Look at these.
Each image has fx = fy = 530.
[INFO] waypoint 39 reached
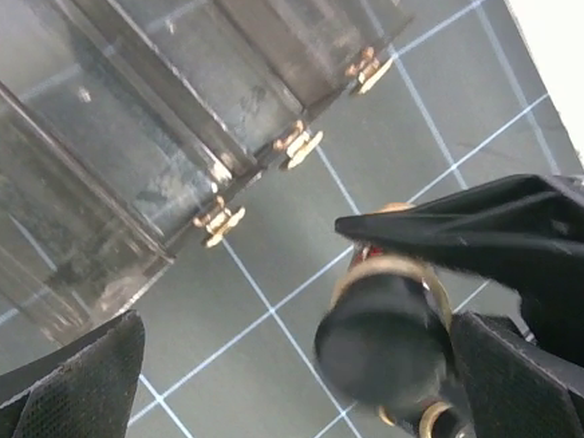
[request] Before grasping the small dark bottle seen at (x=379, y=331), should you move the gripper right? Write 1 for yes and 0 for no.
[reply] 1
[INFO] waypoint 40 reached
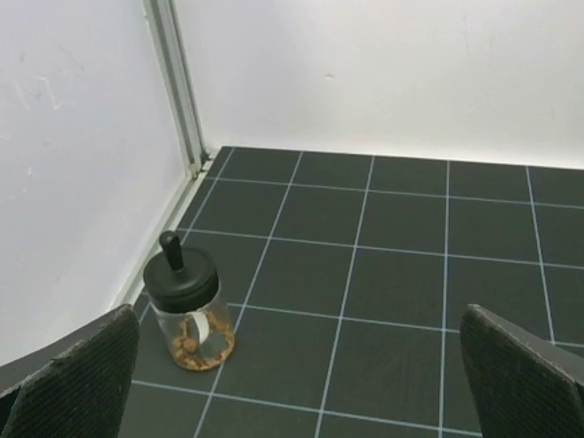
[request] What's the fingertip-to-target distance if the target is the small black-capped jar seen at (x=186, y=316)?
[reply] Something like 0.320 m.
